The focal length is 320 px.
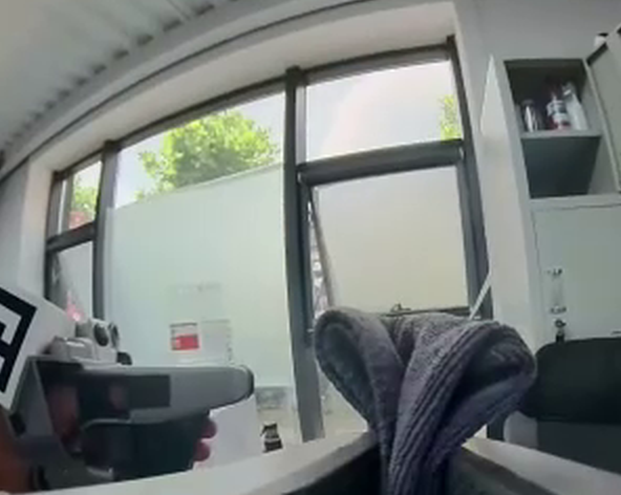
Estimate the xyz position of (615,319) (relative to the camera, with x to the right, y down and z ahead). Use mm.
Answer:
(716, 166, 520)

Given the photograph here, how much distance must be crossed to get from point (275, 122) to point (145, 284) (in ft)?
4.57

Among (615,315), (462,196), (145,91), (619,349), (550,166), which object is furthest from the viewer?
(145,91)

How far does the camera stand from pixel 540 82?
780mm

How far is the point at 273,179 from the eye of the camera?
6.258 ft

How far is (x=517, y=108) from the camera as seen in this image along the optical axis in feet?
2.59

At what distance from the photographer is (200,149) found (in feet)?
7.22

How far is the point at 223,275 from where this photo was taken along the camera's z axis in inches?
76.87

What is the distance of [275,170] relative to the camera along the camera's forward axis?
191.2cm

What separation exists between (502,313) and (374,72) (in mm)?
1573

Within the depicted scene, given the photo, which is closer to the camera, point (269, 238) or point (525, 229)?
point (525, 229)

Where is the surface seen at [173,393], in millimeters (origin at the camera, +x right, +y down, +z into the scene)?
(-84, 83, 179)

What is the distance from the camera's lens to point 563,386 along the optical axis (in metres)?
0.49

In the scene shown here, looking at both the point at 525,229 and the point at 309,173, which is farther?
the point at 309,173

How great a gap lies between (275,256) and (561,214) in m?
1.45

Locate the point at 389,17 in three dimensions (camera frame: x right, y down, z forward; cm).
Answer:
(34.9, -124.0, 149.1)

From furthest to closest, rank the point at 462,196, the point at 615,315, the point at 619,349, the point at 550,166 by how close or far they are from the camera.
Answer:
the point at 462,196 → the point at 550,166 → the point at 615,315 → the point at 619,349

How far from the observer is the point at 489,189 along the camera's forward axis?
108.8 cm

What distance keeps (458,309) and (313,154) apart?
3.911 ft

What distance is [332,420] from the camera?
5.249ft

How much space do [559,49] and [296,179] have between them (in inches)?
58.86

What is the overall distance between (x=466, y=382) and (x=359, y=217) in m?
1.68

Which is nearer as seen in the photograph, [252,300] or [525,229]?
[525,229]
